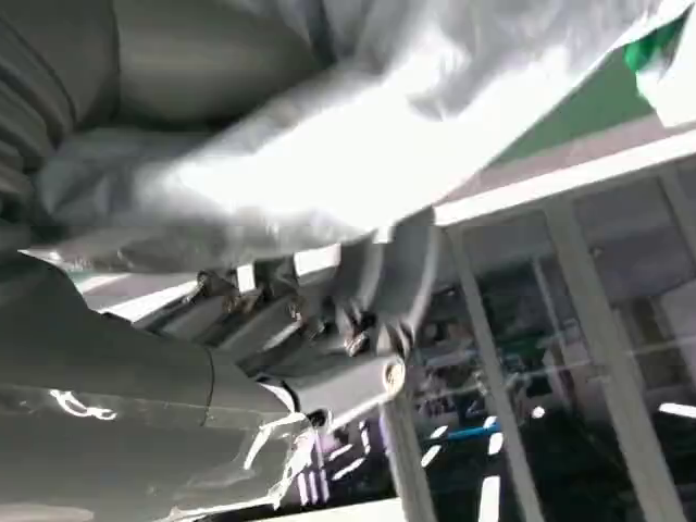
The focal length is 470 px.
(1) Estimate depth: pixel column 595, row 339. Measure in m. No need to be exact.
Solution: Roughly 2.4 m.
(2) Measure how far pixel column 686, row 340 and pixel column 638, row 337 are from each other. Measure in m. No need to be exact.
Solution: It comes to 0.2 m.
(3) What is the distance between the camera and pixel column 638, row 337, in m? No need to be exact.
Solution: The camera is 2.5 m from pixel column 638, row 337.
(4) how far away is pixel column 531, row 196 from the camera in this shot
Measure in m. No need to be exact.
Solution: 2.5 m.
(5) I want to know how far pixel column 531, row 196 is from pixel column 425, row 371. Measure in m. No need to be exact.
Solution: 1.2 m
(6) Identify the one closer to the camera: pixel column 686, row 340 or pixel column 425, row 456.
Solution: Pixel column 686, row 340, by the look of it.
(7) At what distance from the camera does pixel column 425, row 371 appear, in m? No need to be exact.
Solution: Around 2.8 m.
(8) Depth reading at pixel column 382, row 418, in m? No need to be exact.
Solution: That's 2.7 m.
